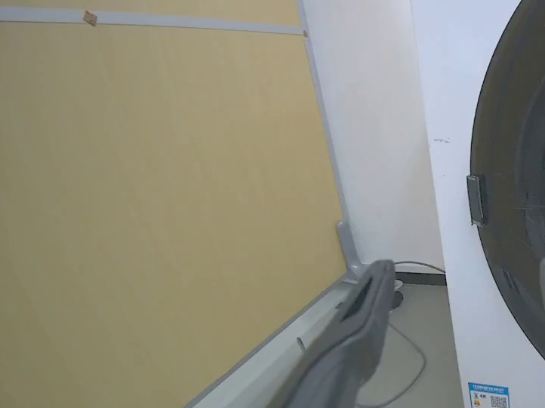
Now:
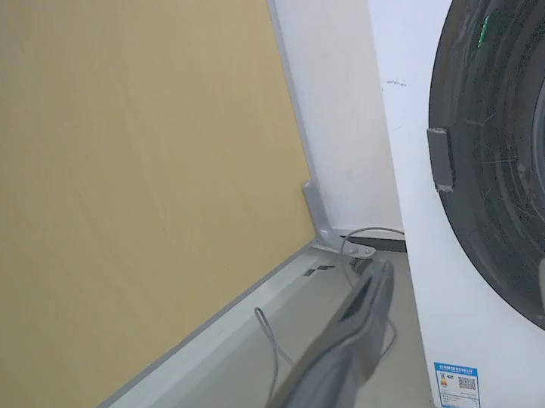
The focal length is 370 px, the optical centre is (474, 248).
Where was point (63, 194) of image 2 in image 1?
[134, 238]
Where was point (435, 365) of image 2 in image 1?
[469, 386]
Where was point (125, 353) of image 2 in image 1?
[181, 382]
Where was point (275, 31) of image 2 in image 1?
[312, 86]
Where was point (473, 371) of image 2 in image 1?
[504, 390]
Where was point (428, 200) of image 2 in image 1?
[465, 236]
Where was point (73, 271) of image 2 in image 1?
[140, 306]
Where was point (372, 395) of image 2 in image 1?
out of view
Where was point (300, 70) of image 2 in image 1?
[335, 120]
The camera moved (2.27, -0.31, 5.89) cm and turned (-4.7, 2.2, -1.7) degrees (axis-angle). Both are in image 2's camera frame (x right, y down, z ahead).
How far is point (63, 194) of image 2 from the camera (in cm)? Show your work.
In image 1: (134, 238)
Lens distortion: too large to triangulate
Depth by eye ≈ 55.0 cm
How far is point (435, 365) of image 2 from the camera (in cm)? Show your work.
In image 1: (469, 386)
Lens distortion: small
Without the rotation = (469, 386) rotated by (4.7, -2.2, 1.7) degrees = (452, 352)
Parallax in x = 452 − 435 = 17 px
Pixels from centre = 452 − 474 = -22 px
Depth = (focal length × move right − pixels from centre × move ahead) ÷ parallax = (370 × 2.27 − (-22) × 5.89) ÷ 17 = (839.9 − (-129.58)) ÷ 17 = 969.48 ÷ 17 = 57.0 cm
